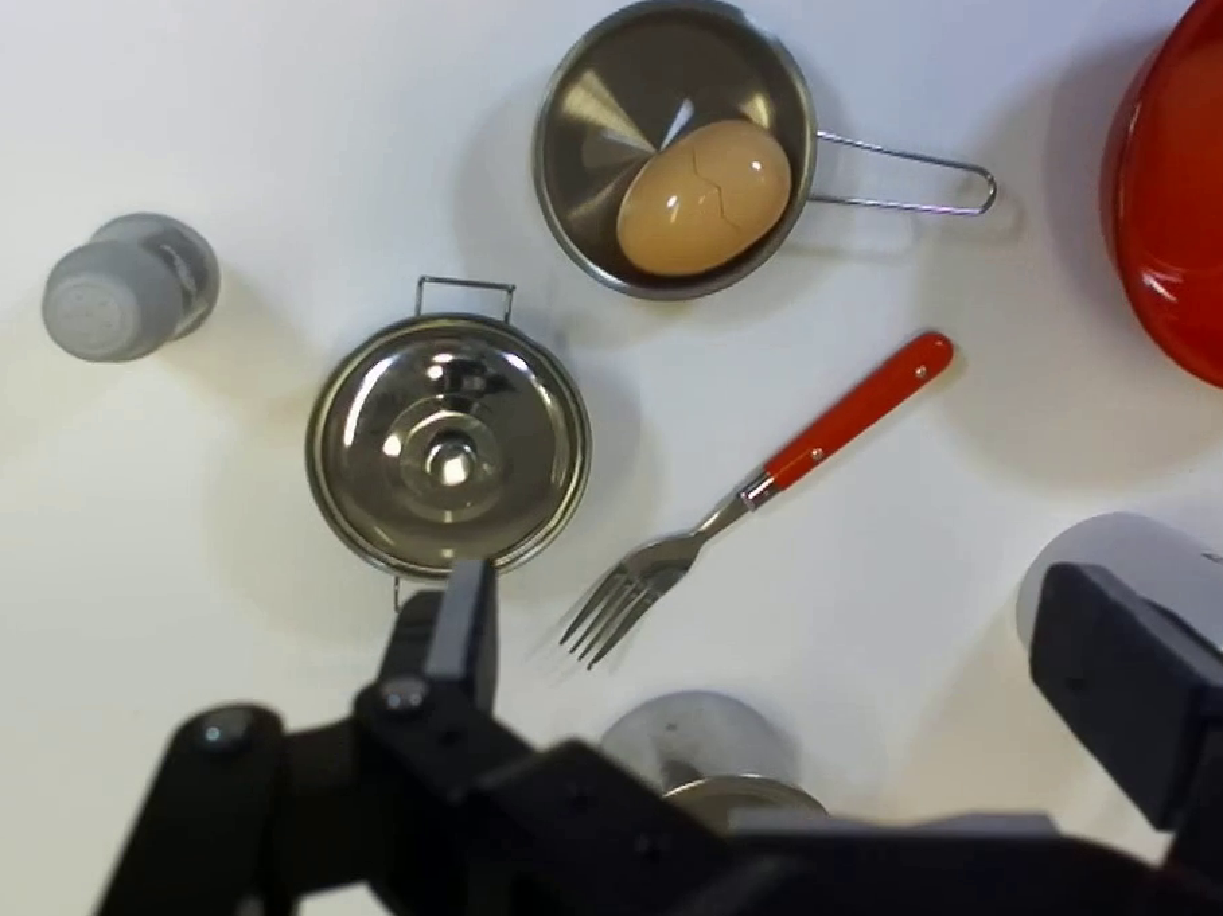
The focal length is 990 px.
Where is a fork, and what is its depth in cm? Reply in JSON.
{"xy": [755, 490], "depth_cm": 39.5}
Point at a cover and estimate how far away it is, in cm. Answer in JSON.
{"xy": [448, 444], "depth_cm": 34.6}
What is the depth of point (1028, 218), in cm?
37.8
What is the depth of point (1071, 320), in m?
0.393
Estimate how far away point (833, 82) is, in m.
0.354
